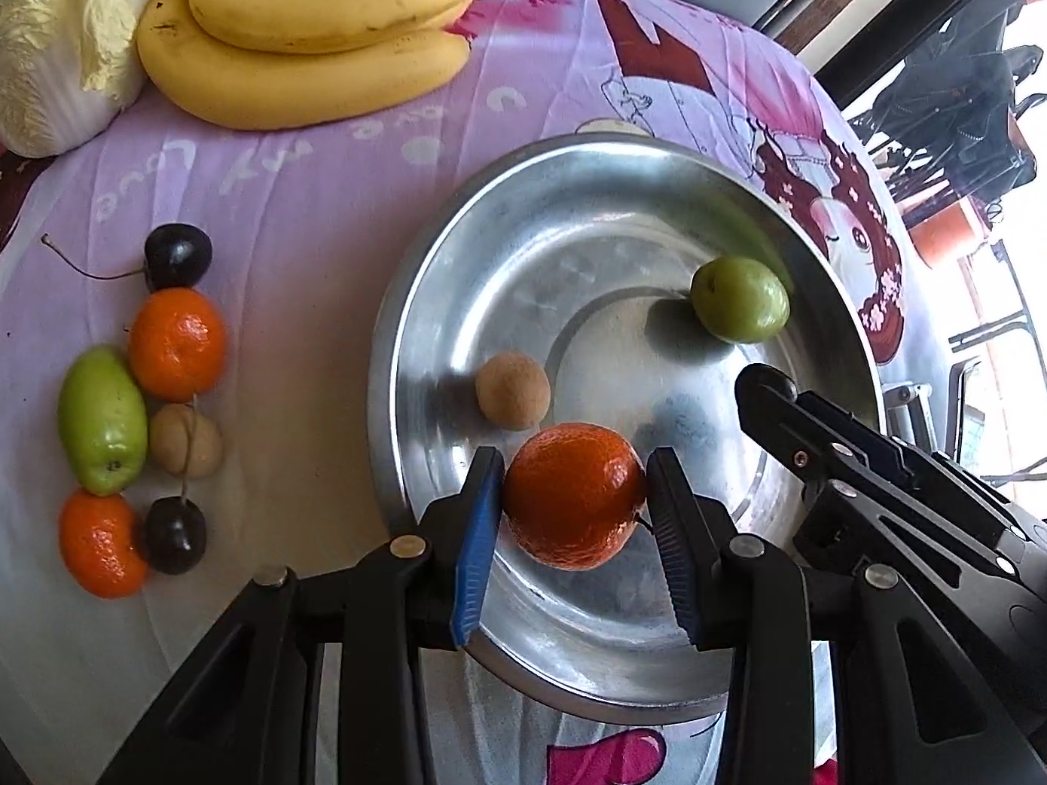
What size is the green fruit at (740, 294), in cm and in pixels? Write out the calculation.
True size ≈ 3.7 cm
Edges: (740, 257), (740, 343)
Apparent size = 343 - 257 = 86 px
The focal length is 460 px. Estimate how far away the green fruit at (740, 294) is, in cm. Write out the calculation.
Distance = focal length * true size / apparent size = 460 * 3.7 / 86 = 19.8 cm
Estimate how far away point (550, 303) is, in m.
0.184
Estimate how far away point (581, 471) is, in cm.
11.3
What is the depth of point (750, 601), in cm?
6.5
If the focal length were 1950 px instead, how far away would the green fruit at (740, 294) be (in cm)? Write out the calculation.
Distance = focal length * true size / apparent size = 1950 * 3.7 / 86 = 83.9 cm
